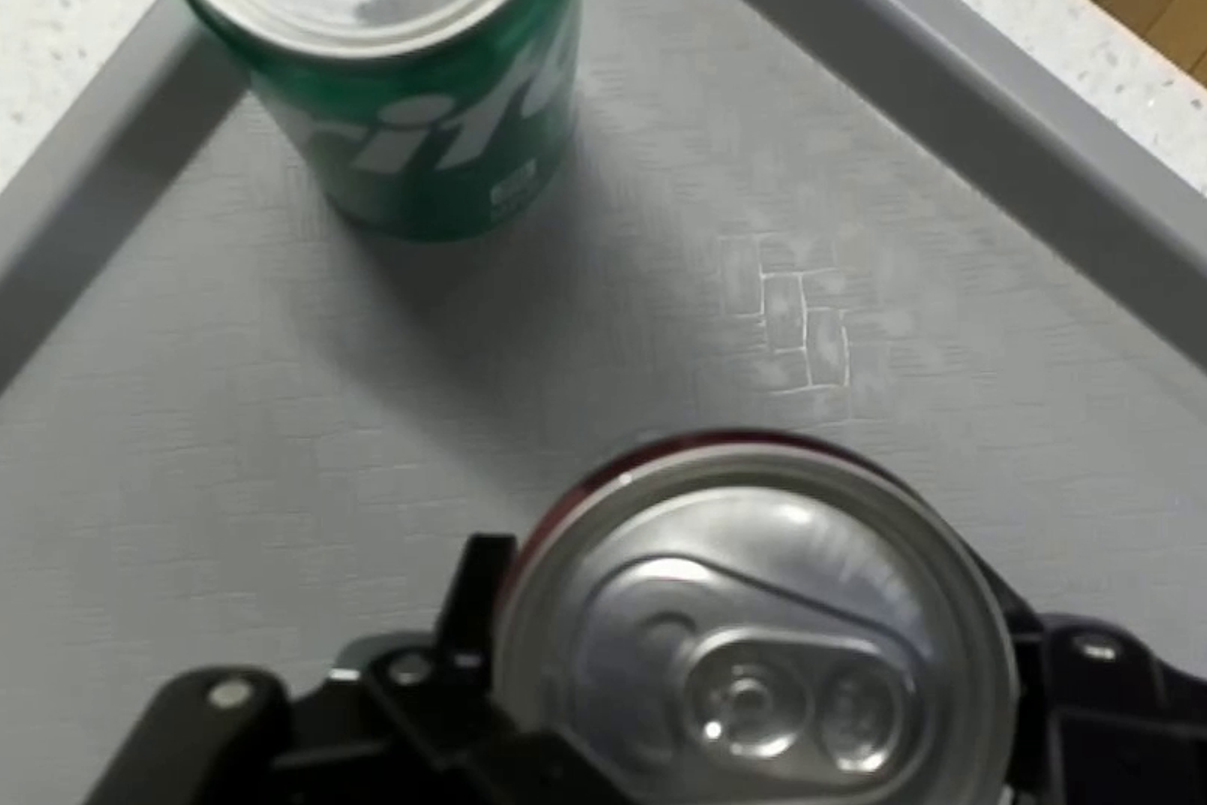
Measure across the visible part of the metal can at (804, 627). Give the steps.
True span: about 5.9 cm
Endpoints: (497, 621), (1005, 632)
Apparent span = sqrt((1005 - 497)^2 + (632 - 621)^2) = 508 px
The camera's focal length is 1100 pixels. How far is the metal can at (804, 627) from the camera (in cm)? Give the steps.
Depth = focal length * true span / apparent span = 1100 * 5.9 / 508 = 12.8 cm
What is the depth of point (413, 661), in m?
0.123
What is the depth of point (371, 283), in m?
0.236
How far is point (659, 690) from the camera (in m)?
0.128
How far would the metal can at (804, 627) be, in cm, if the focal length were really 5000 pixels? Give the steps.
Depth = focal length * true span / apparent span = 5000 * 5.9 / 508 = 58.1 cm
